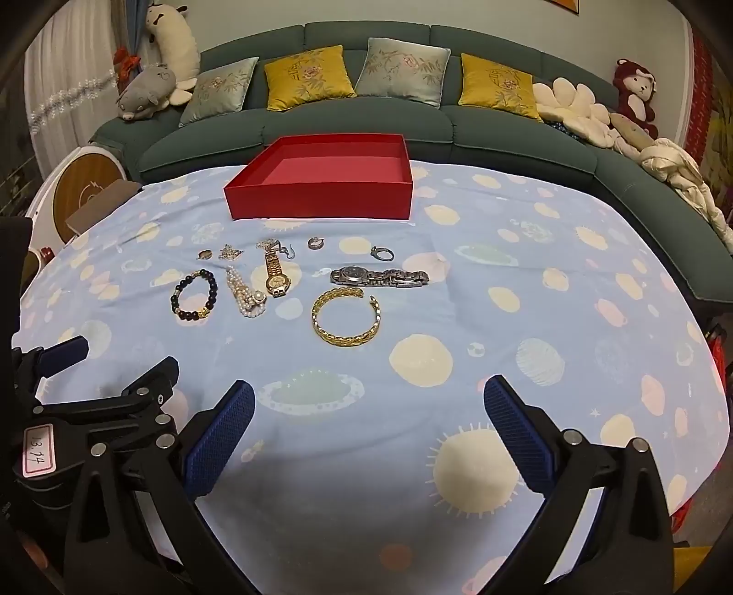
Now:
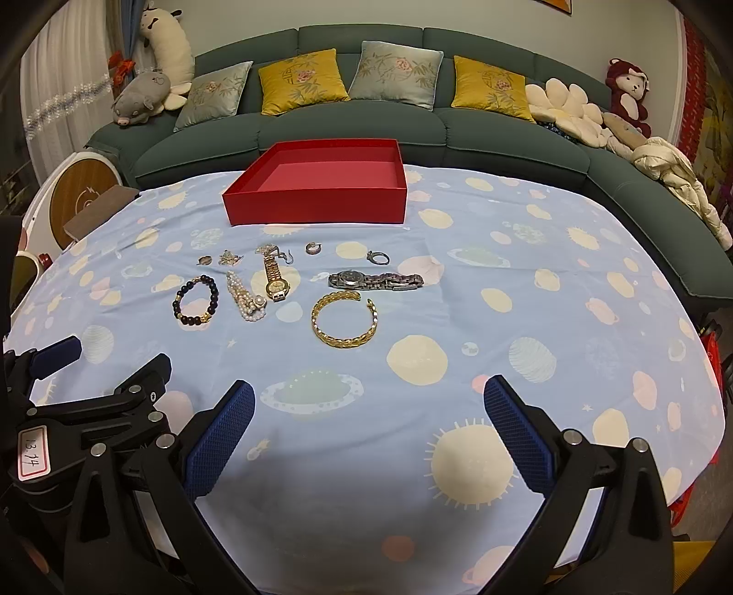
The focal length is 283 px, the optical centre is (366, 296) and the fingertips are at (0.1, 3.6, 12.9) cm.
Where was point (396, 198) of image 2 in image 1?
[402, 194]
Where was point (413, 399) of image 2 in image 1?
[416, 401]
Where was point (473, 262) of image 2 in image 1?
[481, 260]
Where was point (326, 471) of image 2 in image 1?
[323, 475]
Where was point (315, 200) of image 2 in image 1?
[318, 194]
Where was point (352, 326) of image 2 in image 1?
[354, 324]
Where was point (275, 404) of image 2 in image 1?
[271, 404]
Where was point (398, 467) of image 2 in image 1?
[399, 473]
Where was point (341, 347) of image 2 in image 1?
[342, 346]
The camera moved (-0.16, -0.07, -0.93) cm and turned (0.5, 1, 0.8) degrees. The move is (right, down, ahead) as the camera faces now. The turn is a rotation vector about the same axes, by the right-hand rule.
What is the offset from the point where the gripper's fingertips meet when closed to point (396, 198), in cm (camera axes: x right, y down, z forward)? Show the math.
Same point in image 1: (402, 194)
Lens distortion: small
Corrected for the turn = (402, 194) rotated by (-0.5, -1, -0.8) degrees = (395, 197)
Parallax in x = 395 − 396 = -1 px, too small to triangulate
Estimated depth ≈ 32.0 cm
Right of the camera ≈ 3.6 cm
Down from the camera ≈ -11.6 cm
From the fingertips = (right, down, depth) − fingertips = (3.6, -11.6, 32.0) − (0.1, 3.6, 12.9) = (3.5, -15.2, 19.1) cm
Between the fingers? no
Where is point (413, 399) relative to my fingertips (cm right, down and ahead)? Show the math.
Same point in image 1: (416, 401)
Lens distortion: small
Corrected for the turn = (416, 401) rotated by (-0.5, -1, -0.8) degrees = (413, 403)
Parallax in y = 403 − 399 = 4 px, too small to triangulate
Estimated depth ≈ 19.1 cm
Right of the camera ≈ 3.3 cm
Down from the camera ≈ 7.3 cm
From the fingertips = (right, down, depth) − fingertips = (3.3, 7.3, 19.1) − (0.1, 3.6, 12.9) = (3.2, 3.7, 6.2) cm
Between the fingers? no
